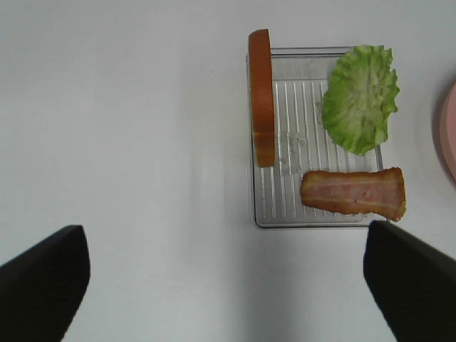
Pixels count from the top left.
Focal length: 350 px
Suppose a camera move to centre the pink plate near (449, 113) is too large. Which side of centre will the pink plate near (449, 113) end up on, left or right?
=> left
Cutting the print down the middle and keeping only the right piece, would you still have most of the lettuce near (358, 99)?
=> yes
